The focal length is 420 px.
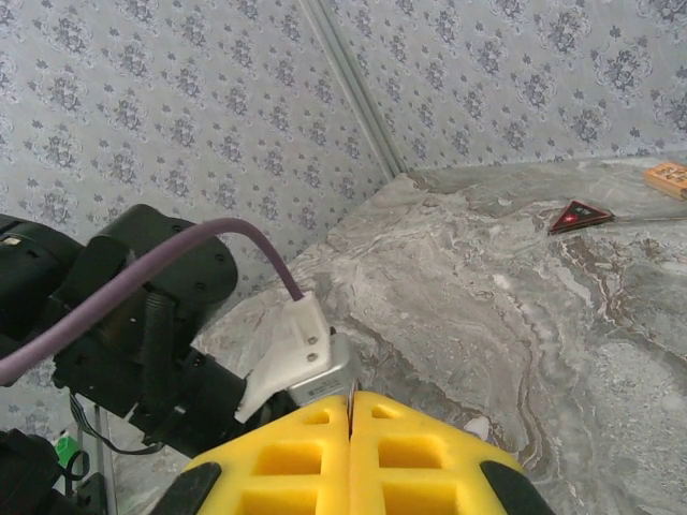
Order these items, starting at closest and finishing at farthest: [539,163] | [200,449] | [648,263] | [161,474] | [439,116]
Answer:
[200,449] → [648,263] → [161,474] → [539,163] → [439,116]

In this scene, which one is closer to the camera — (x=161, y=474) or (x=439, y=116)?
(x=161, y=474)

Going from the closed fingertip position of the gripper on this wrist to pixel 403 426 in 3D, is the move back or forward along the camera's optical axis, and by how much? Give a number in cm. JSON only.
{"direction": "back", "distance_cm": 1.9}

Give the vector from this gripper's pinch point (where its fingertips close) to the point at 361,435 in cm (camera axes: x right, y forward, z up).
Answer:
(0.2, -2.1, 0.5)

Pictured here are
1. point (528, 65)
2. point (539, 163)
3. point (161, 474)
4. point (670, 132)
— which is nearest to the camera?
point (161, 474)

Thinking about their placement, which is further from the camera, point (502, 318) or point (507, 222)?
point (507, 222)

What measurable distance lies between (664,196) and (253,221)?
0.633 m

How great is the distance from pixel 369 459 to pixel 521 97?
0.681m

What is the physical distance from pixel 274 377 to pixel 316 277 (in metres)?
0.439

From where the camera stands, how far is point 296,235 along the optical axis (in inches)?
33.87

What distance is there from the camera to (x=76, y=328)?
0.521ft

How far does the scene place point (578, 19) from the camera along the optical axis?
51.1 centimetres

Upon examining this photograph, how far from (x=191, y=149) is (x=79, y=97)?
0.583 feet

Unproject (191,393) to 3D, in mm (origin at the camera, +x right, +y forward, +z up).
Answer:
(-89, 243, -79)

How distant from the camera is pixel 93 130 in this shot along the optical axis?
65.4cm

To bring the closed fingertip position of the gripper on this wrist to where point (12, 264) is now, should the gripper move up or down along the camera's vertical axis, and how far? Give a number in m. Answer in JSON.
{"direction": "up", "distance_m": 0.032}

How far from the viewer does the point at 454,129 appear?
76.9 centimetres

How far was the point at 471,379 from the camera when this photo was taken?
0.365 m

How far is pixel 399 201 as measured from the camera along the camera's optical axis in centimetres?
77.9

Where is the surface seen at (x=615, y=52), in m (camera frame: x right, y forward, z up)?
(0.327, 0.501, 0.249)

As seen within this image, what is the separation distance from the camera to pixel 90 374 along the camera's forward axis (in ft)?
0.747

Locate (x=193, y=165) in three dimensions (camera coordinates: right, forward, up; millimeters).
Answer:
(-268, 740, 163)

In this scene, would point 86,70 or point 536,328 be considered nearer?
point 536,328

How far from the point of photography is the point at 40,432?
2.170 ft

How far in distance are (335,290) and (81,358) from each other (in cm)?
41.7

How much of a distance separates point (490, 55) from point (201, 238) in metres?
0.594

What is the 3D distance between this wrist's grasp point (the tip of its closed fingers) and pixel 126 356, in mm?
175
